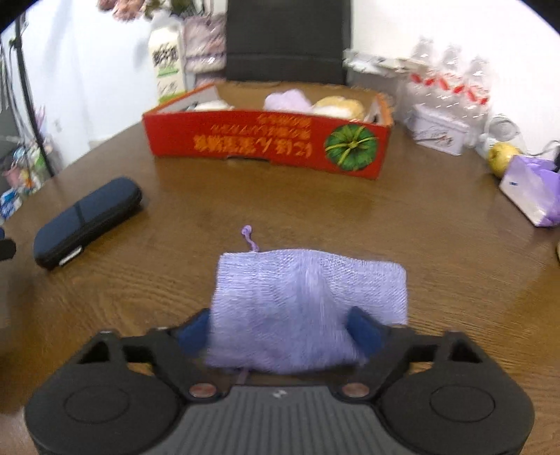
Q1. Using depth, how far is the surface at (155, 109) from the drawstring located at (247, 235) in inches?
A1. about 10.6 inches

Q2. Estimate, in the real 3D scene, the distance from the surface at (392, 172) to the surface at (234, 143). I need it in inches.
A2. about 8.1 inches

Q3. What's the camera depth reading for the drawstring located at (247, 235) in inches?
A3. about 8.6 inches

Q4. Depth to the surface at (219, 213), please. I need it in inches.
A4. about 9.6 inches

